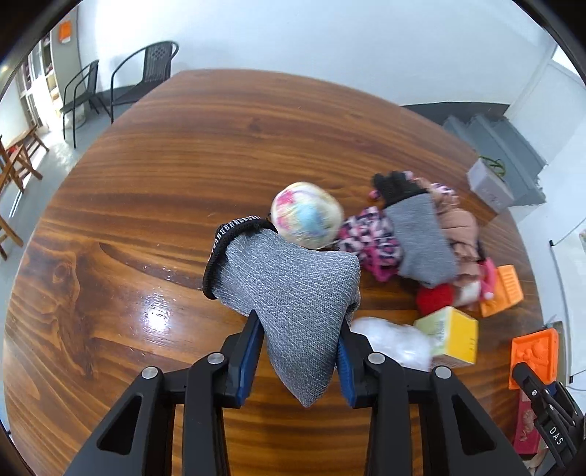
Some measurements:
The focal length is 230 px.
Do you think the spot at pixel column 330, row 153 or the spot at pixel column 272, row 178 is closer to the camera? Reply in plain English. -> The spot at pixel column 330, row 153 and the spot at pixel column 272, row 178 differ in depth, and the closer of them is the spot at pixel column 272, row 178.
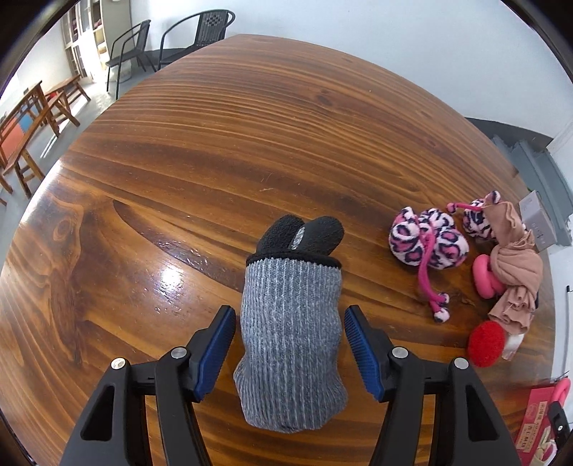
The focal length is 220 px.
Do you think the spot at pixel column 279, row 288 or the spot at pixel column 320, row 96 is closer to the camera? Reply in plain English. -> The spot at pixel column 279, row 288 and the spot at pixel column 320, row 96 differ in depth, and the closer of them is the spot at pixel column 279, row 288.
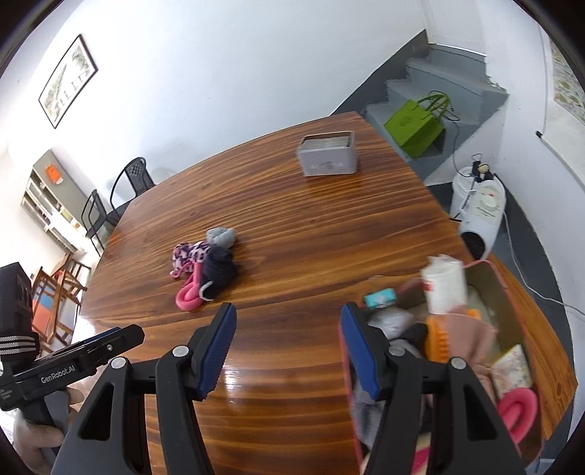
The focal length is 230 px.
Do you think the spot at pixel column 411, row 209 or the spot at pixel column 341, row 136 is closer to the camera? Reply in plain English. -> The spot at pixel column 411, row 209 and the spot at pixel column 341, row 136 differ in depth, and the closer of them is the spot at pixel column 411, row 209.
